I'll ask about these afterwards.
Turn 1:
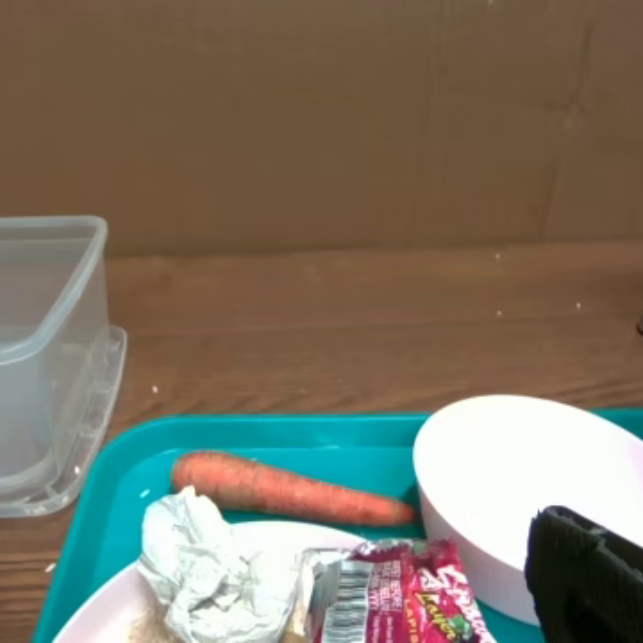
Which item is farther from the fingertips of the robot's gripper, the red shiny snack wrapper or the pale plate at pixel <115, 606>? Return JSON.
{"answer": "pale plate"}
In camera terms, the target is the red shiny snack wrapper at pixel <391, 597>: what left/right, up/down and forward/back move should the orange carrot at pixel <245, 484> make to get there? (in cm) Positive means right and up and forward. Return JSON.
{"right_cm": 5.5, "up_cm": -1.7, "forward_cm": -8.6}
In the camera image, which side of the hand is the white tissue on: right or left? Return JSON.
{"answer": "left"}
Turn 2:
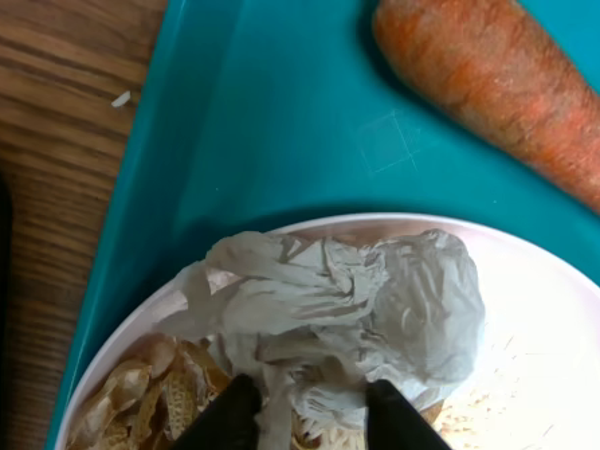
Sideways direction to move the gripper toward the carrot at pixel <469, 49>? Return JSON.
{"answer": "right"}
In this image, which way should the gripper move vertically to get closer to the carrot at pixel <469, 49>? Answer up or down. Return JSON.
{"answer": "up"}
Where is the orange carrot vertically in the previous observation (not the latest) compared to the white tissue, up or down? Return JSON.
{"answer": "up"}
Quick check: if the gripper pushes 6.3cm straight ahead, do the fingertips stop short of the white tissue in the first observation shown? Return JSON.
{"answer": true}
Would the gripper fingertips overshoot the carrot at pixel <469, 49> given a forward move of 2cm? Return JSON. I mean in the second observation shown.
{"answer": false}
